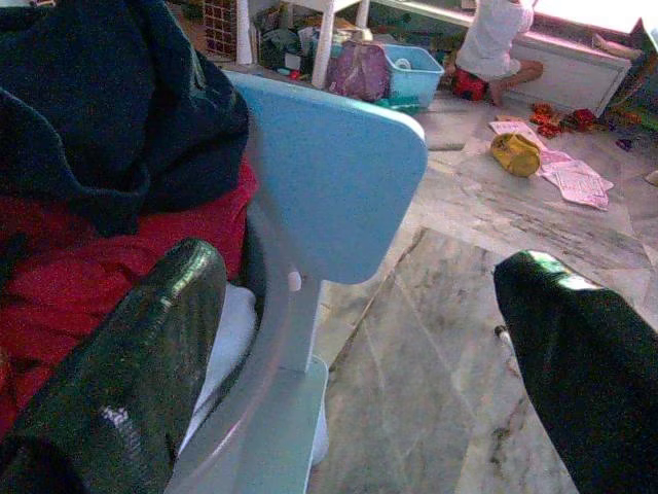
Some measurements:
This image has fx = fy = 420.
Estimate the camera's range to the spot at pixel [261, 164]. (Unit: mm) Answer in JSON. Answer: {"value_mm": 385}
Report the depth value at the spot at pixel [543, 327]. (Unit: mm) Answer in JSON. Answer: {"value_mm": 82}
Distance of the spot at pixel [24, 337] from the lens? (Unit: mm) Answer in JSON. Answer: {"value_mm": 210}
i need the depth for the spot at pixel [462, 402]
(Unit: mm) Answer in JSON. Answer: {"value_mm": 889}
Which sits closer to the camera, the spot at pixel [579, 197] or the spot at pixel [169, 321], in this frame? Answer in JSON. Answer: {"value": "spot at pixel [169, 321]"}
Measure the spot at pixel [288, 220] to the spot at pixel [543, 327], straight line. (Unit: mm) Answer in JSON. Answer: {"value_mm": 346}
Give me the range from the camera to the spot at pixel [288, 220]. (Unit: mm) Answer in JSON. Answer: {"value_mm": 416}
